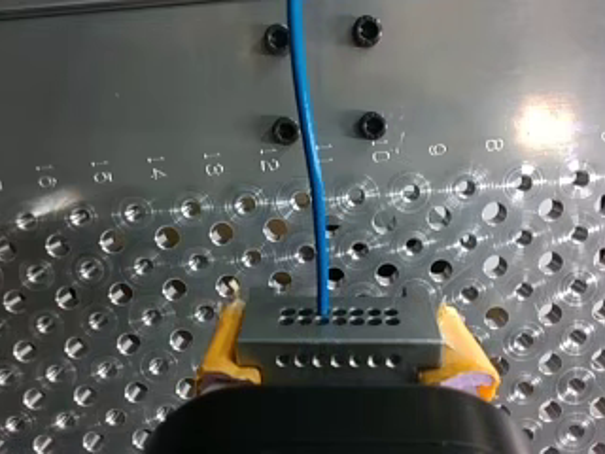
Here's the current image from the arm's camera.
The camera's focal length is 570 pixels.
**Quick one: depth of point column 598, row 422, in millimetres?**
218 millimetres

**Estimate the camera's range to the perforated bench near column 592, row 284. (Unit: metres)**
0.208 metres

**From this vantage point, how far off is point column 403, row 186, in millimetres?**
205 millimetres

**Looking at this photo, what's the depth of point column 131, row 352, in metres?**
0.222 metres

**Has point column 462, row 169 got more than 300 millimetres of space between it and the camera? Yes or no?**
no

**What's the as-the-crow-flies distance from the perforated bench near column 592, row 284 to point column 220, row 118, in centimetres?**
15.0 centimetres

